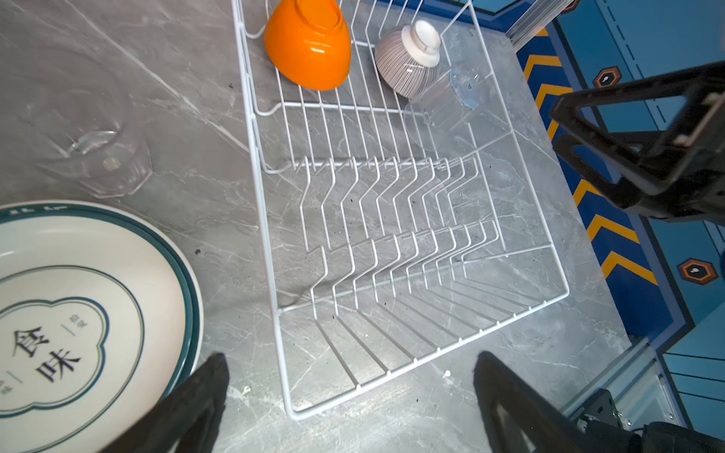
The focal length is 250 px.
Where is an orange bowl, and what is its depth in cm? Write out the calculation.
Position in the image: (310, 42)
Edges: (265, 45), (351, 45)
Span in the image = 351 − 265 = 86 px
True span ≈ 10.6 cm
Distance from the camera = focal length × true span / span in the image = 250 × 10.6 / 86 = 30.8 cm
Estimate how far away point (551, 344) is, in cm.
42.8
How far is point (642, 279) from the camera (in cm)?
54.1
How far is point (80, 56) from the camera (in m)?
0.262
